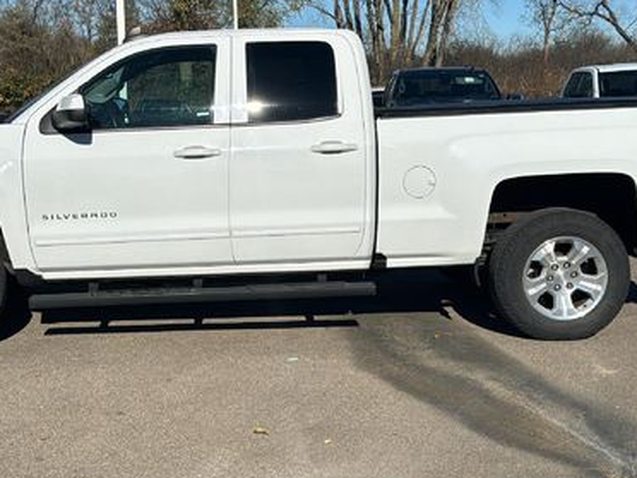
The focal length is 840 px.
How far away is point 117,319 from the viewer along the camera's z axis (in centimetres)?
610

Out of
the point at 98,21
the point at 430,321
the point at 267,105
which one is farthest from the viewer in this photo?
the point at 98,21

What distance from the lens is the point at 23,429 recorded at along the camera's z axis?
4246 mm

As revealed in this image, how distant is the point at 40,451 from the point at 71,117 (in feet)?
6.39

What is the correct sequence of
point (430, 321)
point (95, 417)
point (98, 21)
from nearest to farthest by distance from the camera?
point (95, 417) → point (430, 321) → point (98, 21)

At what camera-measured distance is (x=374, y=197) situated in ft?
17.4

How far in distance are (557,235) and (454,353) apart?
3.37 feet

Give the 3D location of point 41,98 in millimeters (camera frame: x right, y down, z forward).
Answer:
(-1724, -876, 5144)

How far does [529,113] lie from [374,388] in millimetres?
2006

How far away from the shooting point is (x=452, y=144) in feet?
17.5

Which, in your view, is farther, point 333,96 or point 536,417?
point 333,96

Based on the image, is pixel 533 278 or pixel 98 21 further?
pixel 98 21

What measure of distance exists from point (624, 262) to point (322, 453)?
268cm

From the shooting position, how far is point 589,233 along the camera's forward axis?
5.59 m

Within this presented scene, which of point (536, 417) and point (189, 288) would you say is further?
point (189, 288)

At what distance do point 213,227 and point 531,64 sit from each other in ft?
131

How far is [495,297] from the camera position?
5.64 metres

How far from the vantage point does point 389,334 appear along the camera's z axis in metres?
5.88

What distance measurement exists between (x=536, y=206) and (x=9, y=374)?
360 centimetres

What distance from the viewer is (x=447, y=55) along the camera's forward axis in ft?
137

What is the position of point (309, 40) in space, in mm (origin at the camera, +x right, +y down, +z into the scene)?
(-63, -1276, 5391)

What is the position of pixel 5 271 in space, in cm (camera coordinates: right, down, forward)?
(-201, 21, 531)

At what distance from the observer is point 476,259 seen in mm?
5662
